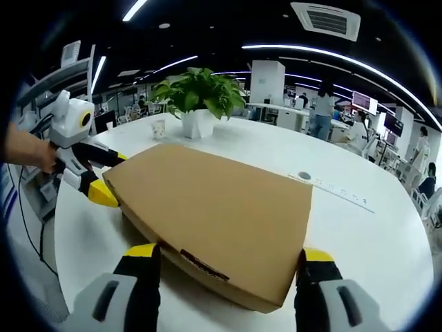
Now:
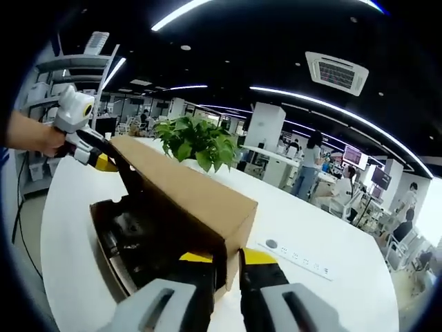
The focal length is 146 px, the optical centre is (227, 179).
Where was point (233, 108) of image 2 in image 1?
[229, 71]
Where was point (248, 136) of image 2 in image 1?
[251, 95]
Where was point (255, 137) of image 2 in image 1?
[259, 95]
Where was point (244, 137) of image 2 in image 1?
[248, 97]
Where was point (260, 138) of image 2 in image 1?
[264, 95]
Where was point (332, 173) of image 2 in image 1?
[344, 121]
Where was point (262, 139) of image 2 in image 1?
[267, 95]
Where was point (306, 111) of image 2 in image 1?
[305, 61]
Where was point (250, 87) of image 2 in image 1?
[242, 47]
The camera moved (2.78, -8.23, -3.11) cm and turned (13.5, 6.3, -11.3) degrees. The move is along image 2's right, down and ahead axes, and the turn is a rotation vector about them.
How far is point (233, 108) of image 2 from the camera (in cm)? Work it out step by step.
Match in image 1: (229, 71)
Lens distortion: too large to triangulate
Depth ≈ 546.9 cm
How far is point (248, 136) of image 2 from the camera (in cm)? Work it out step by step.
Match in image 1: (251, 95)
Lens distortion: too large to triangulate
Depth ≈ 530.8 cm
